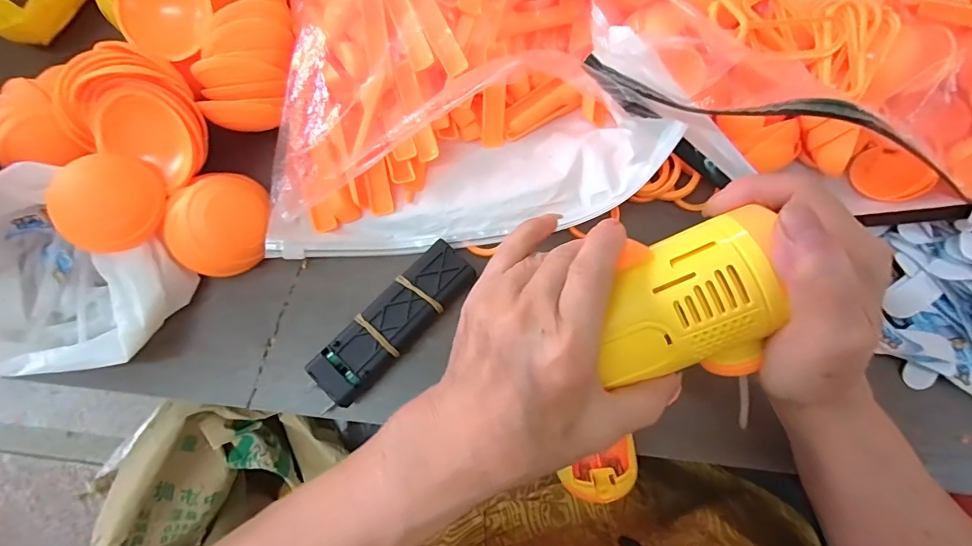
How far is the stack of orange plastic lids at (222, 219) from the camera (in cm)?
28.1
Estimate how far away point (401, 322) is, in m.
0.266
